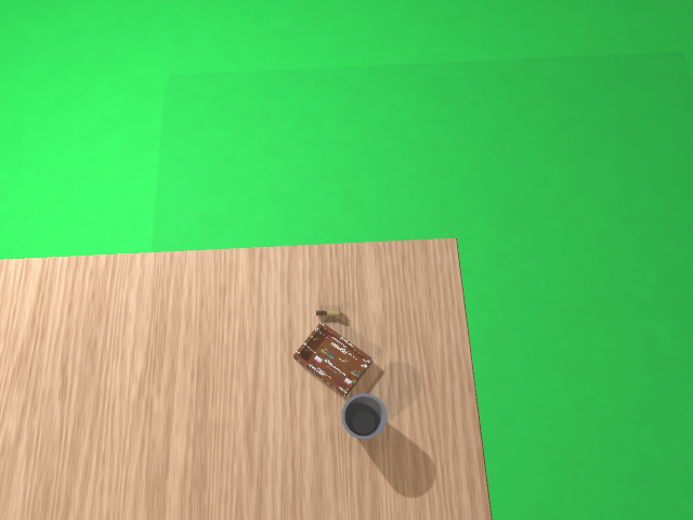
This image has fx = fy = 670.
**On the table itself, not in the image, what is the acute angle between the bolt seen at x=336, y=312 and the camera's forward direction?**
Approx. 89 deg

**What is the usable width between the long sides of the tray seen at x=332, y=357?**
Approx. 2.0 inches

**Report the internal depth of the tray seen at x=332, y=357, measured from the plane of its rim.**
Approx. 0.3 inches

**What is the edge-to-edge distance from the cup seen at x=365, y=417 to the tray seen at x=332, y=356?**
Approx. 0.7 inches

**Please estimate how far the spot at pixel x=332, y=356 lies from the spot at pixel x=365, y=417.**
Approx. 3.6 inches

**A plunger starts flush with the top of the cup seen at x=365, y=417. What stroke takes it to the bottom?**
Approx. 1.7 inches

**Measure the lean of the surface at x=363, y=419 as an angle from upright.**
Approx. 90 deg

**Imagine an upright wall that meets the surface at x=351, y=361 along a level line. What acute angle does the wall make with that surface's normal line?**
Approx. 0 deg

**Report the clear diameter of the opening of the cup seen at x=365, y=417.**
Approx. 1.9 inches

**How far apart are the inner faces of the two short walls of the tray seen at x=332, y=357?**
Approx. 3.1 inches

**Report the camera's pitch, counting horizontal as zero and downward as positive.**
Approx. 66 deg

